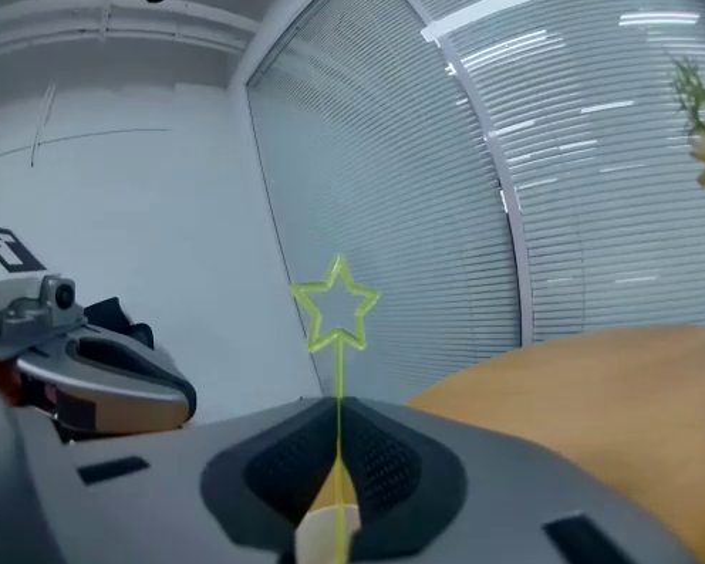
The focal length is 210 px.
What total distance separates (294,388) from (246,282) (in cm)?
80.1

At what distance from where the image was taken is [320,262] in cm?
103.0

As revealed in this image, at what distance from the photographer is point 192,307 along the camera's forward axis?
981 mm

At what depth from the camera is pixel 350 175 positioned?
81.4 centimetres

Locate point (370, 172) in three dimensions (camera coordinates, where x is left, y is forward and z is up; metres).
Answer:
(-0.071, 0.761, 0.410)

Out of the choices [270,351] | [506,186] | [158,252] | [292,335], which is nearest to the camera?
[506,186]

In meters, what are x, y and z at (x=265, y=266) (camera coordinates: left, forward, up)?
(0.569, 1.328, 0.106)

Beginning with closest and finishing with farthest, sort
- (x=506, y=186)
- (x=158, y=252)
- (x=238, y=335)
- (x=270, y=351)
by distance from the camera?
(x=506, y=186), (x=158, y=252), (x=238, y=335), (x=270, y=351)

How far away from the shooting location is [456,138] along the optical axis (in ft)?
1.816

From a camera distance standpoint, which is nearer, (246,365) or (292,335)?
(246,365)

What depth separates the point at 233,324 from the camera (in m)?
1.136

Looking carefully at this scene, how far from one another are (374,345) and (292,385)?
777 millimetres

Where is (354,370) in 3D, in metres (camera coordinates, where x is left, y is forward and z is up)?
(-0.015, 1.063, -0.458)

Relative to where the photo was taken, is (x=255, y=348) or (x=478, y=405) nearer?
(x=478, y=405)

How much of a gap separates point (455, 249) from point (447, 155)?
0.292m

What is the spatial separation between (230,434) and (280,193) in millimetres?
1221

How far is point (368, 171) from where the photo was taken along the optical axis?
0.764 m

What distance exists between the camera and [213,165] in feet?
3.717

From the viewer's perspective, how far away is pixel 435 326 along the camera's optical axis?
754 millimetres

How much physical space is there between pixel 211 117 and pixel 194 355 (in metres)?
1.596

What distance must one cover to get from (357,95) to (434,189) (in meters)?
0.492

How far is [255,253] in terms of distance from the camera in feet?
4.227

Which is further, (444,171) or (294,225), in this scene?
(294,225)
